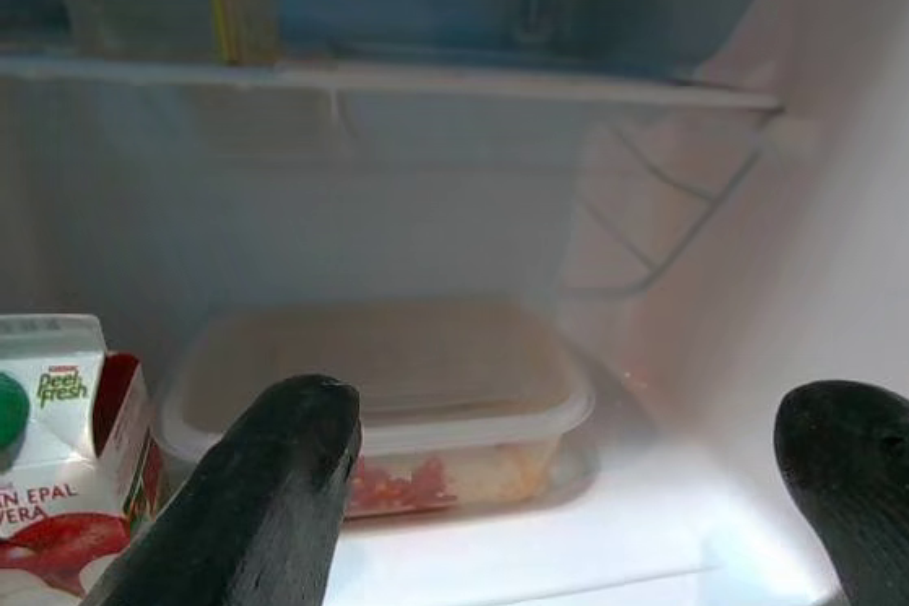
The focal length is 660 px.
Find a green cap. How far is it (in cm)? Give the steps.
Position in the image: (12, 397)
Endpoints: (14, 380), (14, 442)
Size in the image = 442 − 380 = 62 px
Real size ≈ 1.8 cm
Distance from the camera = focal length × real size / size in the image = 660 × 1.8 / 62 = 19.2 cm
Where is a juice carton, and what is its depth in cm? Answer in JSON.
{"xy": [82, 463], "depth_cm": 19.7}
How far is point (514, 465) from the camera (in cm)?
29.0
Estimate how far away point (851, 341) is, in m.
0.249
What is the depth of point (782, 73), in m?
0.272
